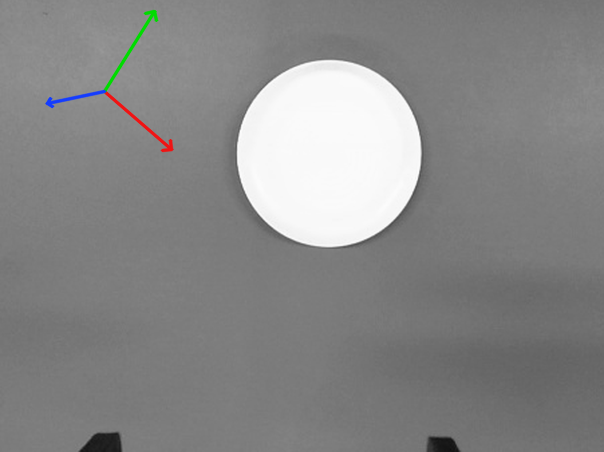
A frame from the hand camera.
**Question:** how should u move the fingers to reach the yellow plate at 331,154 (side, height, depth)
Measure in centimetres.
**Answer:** About 3.2 centimeters right, 12.6 centimeters up and 38.3 centimeters forward.

